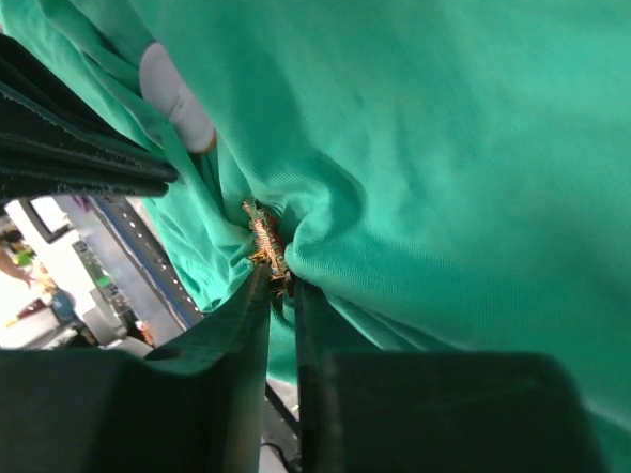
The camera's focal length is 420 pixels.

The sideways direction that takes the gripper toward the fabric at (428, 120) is right.
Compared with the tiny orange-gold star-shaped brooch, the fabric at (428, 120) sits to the right in the photo.
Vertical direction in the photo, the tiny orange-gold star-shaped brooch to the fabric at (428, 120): up.
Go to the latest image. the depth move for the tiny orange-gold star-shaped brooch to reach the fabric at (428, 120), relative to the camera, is closer
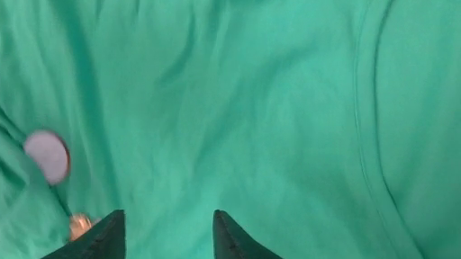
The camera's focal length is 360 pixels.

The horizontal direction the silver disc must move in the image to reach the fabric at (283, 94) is right.
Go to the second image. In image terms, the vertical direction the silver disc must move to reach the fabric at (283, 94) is up.
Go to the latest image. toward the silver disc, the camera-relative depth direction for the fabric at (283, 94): farther
